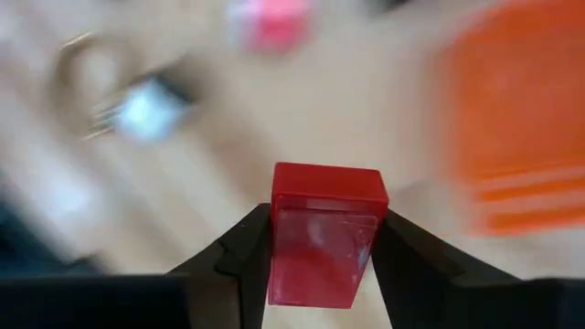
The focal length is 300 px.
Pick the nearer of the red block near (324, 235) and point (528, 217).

red block near (324, 235)

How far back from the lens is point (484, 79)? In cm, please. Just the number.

18.4

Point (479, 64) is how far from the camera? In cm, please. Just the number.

18.1

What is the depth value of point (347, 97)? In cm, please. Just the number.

19.0

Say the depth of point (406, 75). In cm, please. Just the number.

18.5

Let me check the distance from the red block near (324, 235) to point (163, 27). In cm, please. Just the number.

16.8

